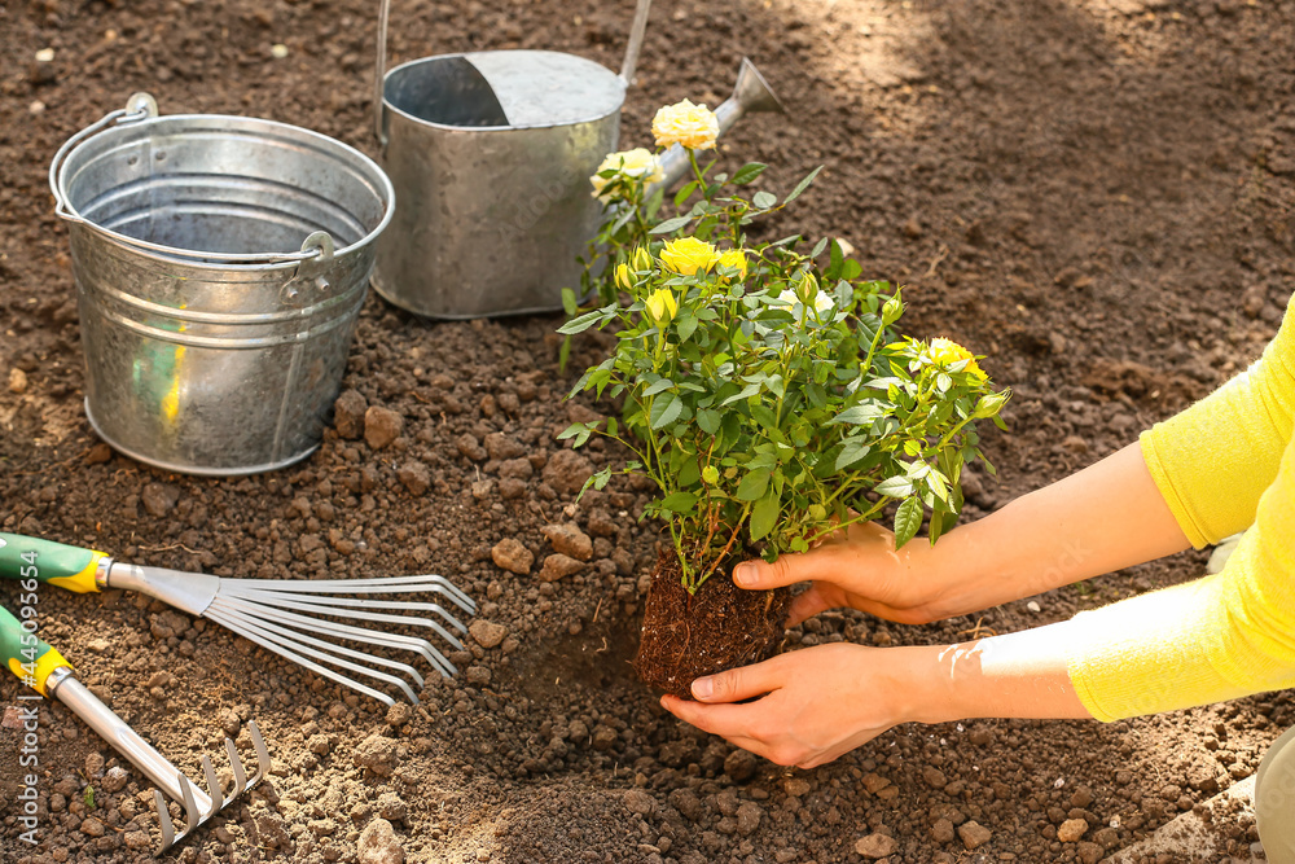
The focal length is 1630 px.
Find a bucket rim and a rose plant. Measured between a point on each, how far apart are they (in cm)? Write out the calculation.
Bucket rim: pixel (205, 257), depth ≈ 117.3 cm
Rose plant: pixel (767, 422), depth ≈ 105.4 cm
Offset in the image plane ≈ 41.3 cm
Depth offset = 117.3 - 105.4 = 11.9 cm
Distance = √(offset in the image plane² + depth offset²) = √(41.3² + 11.9²) = 43.0 cm
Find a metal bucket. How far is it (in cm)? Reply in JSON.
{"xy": [215, 283], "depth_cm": 121.7}
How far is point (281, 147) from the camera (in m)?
1.391
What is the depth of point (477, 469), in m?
1.350
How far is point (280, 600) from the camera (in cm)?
123.5
